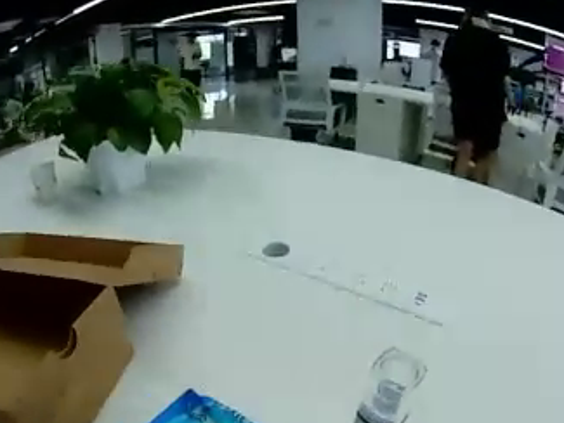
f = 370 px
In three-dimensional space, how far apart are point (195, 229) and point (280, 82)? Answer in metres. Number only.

3.016

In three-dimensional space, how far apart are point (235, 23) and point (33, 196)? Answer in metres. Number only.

5.757

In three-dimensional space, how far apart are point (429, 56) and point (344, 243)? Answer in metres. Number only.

5.853

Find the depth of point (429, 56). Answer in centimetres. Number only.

525.1

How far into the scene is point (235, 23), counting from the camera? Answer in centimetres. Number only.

560.2

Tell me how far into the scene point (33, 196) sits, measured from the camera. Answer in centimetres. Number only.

78.7

